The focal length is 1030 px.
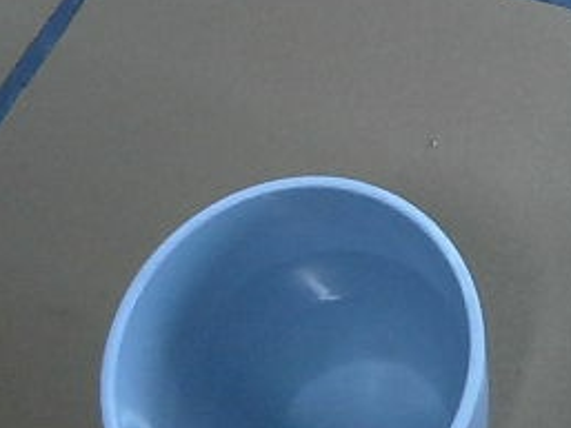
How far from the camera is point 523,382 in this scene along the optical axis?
0.30 m

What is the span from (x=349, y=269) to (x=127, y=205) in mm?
129

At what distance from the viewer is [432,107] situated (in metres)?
0.35

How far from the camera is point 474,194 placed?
0.33 metres

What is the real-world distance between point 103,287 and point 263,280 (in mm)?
111

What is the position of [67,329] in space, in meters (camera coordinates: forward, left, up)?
(0.346, 0.069, -0.036)

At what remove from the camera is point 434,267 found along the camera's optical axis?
0.23 m

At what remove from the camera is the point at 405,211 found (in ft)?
0.71

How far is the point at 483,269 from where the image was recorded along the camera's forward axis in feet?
1.05

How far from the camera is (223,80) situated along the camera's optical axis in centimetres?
37.4

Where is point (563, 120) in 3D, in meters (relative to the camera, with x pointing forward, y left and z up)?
(0.334, -0.092, 0.031)

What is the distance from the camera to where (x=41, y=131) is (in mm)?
383

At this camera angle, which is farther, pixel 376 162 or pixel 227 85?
pixel 227 85

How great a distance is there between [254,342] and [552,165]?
0.402 ft

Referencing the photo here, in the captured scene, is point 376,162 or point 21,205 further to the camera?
point 21,205

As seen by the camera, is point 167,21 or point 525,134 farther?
point 167,21

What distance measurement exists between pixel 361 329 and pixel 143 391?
7.1cm

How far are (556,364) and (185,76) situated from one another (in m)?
0.17

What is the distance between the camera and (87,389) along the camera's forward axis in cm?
33.5

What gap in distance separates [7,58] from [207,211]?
20.4 cm

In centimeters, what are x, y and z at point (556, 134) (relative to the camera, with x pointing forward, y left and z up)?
(33.3, -9.0, 2.6)

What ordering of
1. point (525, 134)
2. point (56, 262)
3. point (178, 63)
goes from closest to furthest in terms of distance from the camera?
1. point (525, 134)
2. point (56, 262)
3. point (178, 63)

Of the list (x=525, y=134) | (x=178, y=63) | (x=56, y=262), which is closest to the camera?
(x=525, y=134)
